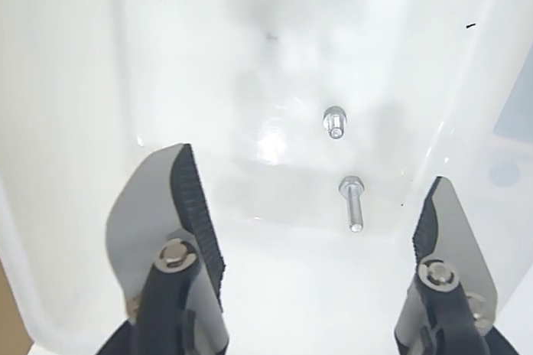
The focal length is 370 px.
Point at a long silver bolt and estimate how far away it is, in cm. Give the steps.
Position in the image: (349, 189)
Edges: (348, 176), (363, 228)
Span in the image = sqrt((363 - 348)**2 + (228 - 176)**2) = 54 px
Real span ~ 3.3 cm
Depth = focal length * real span / span in the image = 370 * 3.3 / 54 = 22.6 cm
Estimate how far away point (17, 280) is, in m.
0.274
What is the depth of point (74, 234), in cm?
25.1
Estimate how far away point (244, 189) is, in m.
0.231
